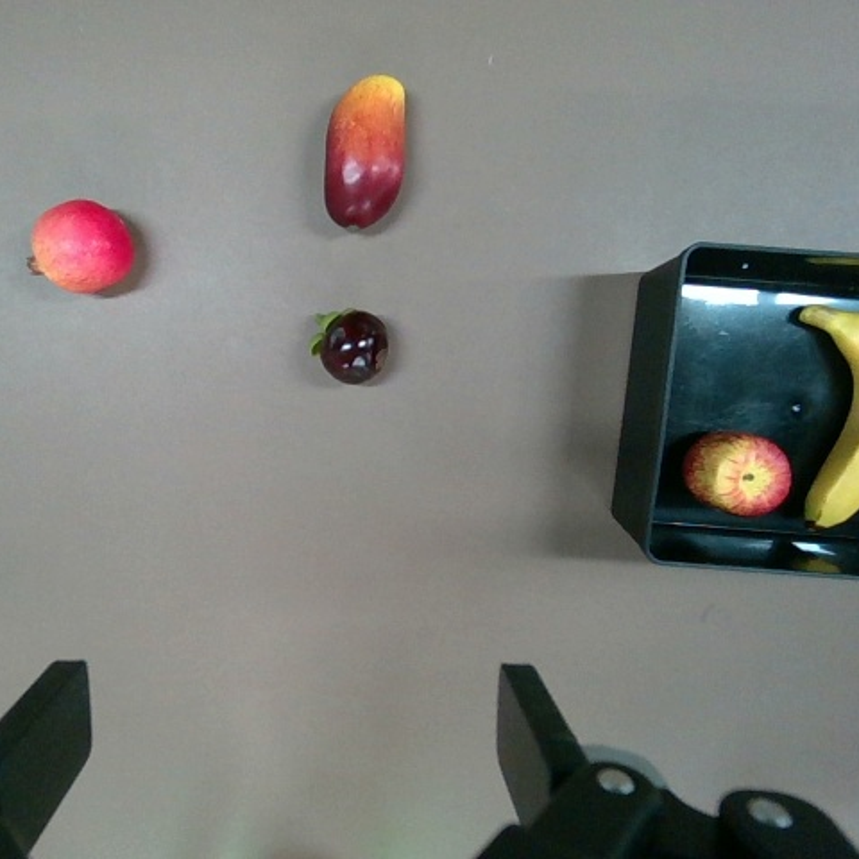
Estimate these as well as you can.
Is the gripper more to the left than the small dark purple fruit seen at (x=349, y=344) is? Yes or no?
yes

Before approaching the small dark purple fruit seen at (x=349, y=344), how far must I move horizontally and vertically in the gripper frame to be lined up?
right by 2.0 centimeters; up by 10.2 centimeters

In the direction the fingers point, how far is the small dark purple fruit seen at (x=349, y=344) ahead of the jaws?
about 41.2 centimeters

